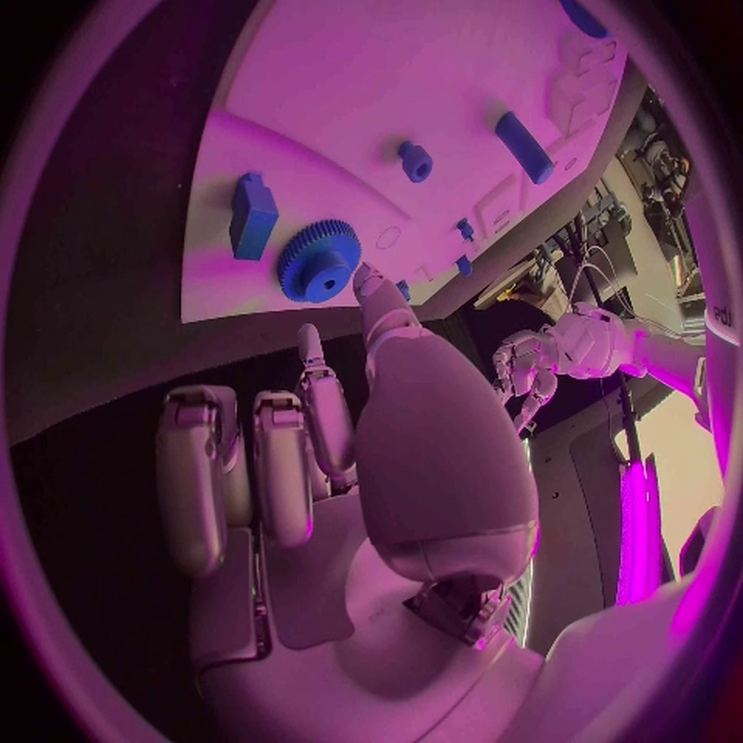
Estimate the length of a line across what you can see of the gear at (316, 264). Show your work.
Physical size ≈ 5.4 cm
Edge pixels: (287, 294), (352, 229)
Size in the image = √((352 − 287)² + (294 − 229)²) = 92 px
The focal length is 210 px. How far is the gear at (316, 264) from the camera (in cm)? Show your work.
Depth = focal length × physical size / size in the image = 210 × 5.4 / 92 = 12.3 cm
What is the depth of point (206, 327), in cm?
13.4
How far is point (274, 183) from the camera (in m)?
0.076
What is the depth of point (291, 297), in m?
0.136
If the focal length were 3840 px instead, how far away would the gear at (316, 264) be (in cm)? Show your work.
Depth = focal length × physical size / size in the image = 3840 × 5.4 / 92 = 225.4 cm
